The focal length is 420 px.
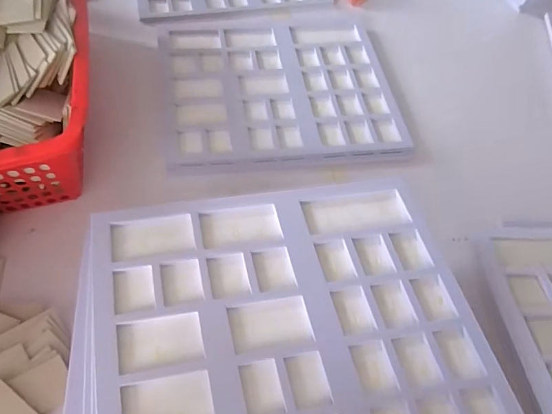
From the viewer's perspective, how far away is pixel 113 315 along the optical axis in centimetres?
44.2

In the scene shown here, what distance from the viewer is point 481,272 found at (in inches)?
25.19

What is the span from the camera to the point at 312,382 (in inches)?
17.42

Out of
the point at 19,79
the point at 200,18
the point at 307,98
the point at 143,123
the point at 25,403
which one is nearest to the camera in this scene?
the point at 25,403

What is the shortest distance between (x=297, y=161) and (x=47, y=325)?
0.462m

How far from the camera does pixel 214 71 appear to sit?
79.4 cm

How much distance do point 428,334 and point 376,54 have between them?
592 millimetres

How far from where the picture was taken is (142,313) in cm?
44.9

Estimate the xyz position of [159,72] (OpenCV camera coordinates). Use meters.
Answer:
(-0.221, -0.249, 0.768)

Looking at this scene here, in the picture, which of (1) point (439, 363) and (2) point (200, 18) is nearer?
(1) point (439, 363)

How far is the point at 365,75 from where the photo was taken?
0.846 metres

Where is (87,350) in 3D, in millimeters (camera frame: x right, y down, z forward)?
(-207, 158, 427)

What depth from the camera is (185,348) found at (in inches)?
17.15

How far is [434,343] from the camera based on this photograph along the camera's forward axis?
1.615 feet

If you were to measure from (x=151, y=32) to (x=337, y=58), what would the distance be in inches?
14.70

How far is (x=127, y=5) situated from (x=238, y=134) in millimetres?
411

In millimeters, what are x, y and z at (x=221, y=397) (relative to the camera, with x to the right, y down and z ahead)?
(-57, 195, 414)

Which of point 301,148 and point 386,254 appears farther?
point 301,148

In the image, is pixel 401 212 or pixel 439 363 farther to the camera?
pixel 401 212

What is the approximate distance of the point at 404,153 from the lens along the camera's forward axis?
758mm

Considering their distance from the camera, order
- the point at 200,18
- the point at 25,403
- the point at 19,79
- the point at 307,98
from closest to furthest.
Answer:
the point at 25,403, the point at 19,79, the point at 307,98, the point at 200,18

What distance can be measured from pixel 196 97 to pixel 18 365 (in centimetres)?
51.4

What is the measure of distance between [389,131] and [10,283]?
26.00 inches
